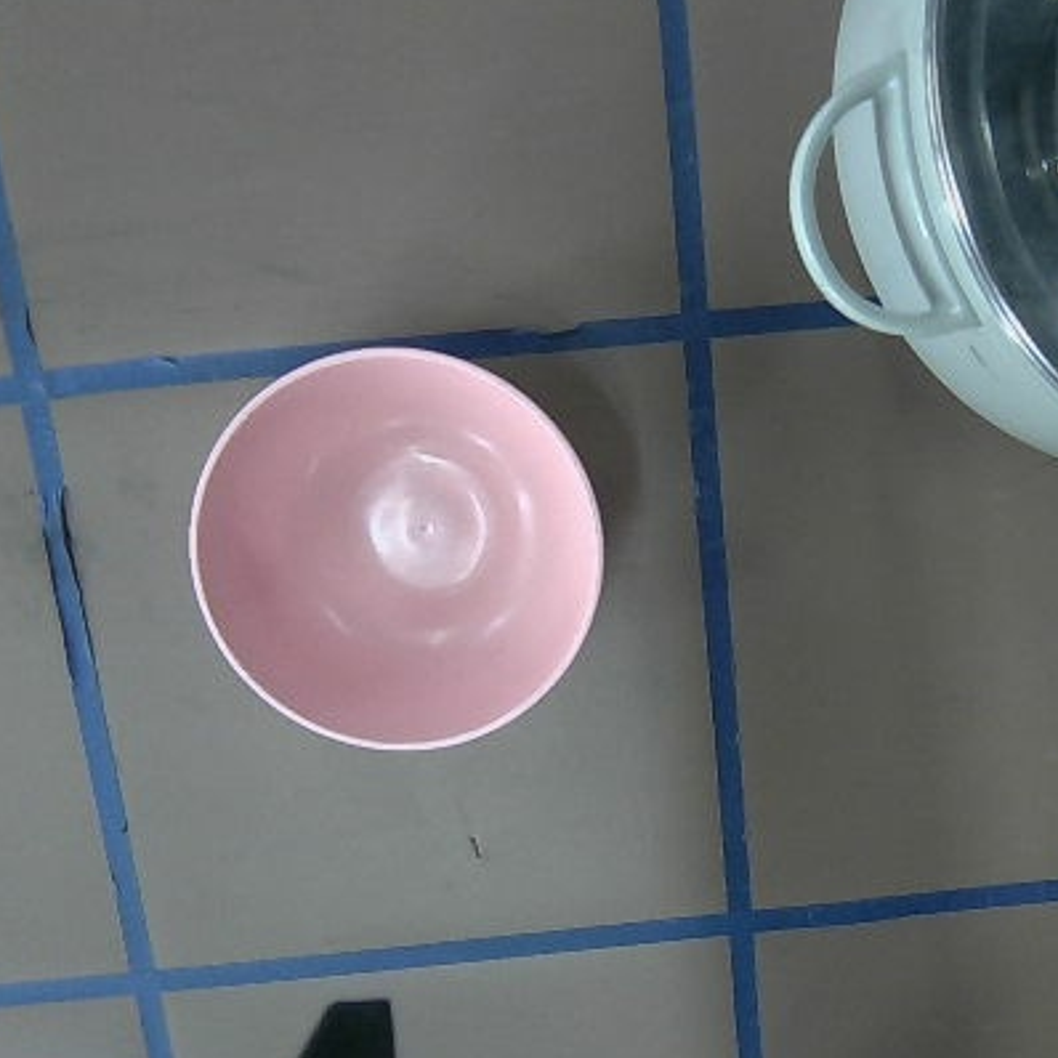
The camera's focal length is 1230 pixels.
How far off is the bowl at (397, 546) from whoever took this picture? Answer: 44.8 cm
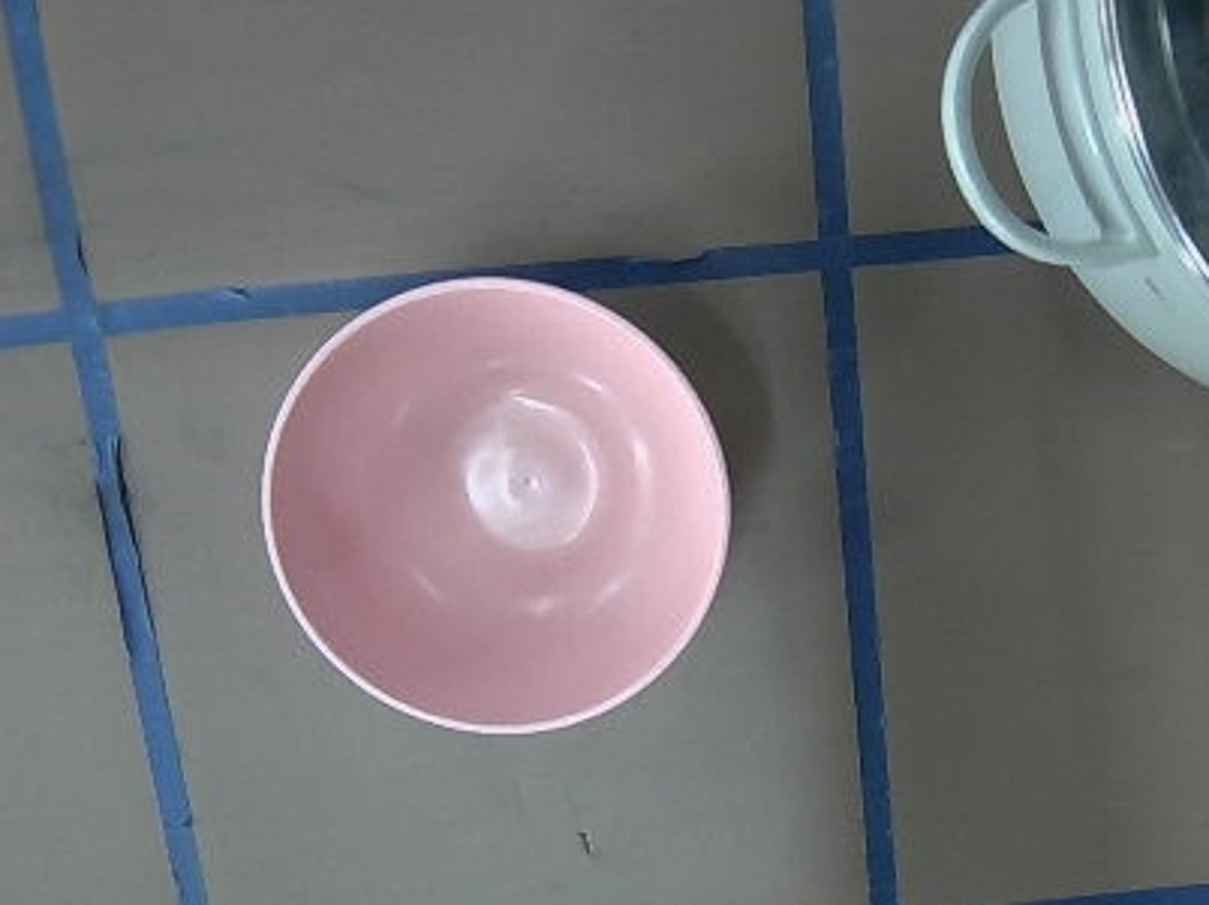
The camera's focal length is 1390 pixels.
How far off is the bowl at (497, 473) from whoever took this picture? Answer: 44.7 cm
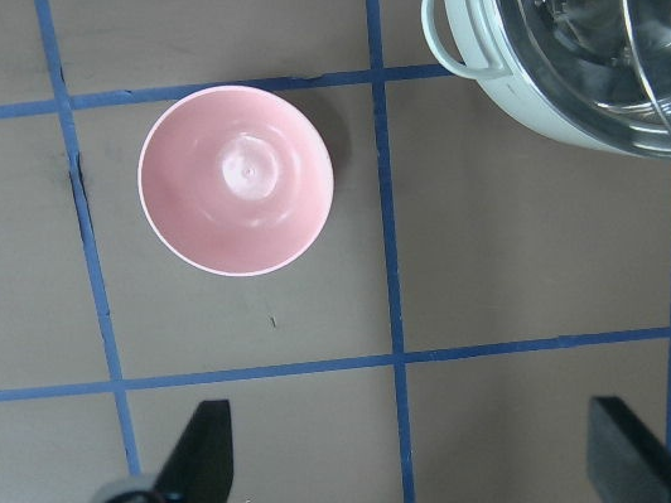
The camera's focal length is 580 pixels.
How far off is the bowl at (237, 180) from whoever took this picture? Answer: 45.0 cm
